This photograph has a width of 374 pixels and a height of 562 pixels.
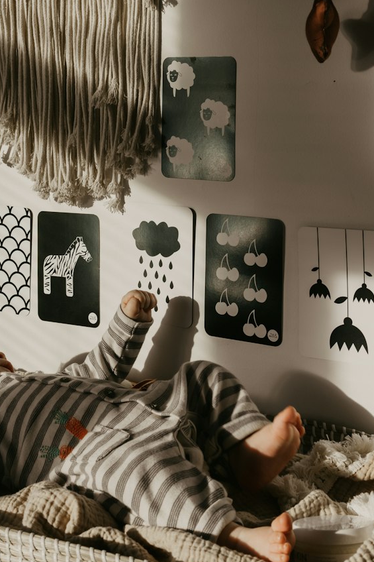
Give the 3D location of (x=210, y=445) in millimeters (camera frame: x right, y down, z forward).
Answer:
(32, 229, 1259)

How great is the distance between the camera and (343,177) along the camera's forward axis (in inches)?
52.6

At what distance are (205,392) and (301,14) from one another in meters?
0.59

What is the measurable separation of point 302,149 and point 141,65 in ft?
1.05

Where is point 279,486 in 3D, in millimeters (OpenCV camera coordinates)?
(126, 280, 1233)

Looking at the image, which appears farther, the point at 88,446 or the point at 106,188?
the point at 106,188

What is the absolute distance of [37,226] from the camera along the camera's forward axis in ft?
5.41

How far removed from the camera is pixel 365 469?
4.00 feet

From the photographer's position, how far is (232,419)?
1259 millimetres

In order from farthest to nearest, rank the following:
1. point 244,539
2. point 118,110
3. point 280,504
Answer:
point 118,110, point 280,504, point 244,539

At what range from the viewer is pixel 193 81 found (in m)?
1.43

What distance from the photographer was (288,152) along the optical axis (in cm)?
138

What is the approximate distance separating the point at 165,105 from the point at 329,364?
19.8 inches

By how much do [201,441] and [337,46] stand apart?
62cm

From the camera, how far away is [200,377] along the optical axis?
131 cm

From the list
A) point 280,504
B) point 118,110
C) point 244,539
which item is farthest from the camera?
point 118,110

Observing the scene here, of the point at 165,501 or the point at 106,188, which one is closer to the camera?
the point at 165,501

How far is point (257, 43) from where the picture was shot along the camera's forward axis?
1375 millimetres

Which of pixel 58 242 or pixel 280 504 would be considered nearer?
pixel 280 504

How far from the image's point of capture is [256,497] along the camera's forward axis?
124cm

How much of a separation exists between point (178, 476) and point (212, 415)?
20 centimetres

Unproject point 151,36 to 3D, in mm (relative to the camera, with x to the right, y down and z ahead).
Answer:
(-59, -410, 1452)

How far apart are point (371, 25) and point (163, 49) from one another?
360 mm
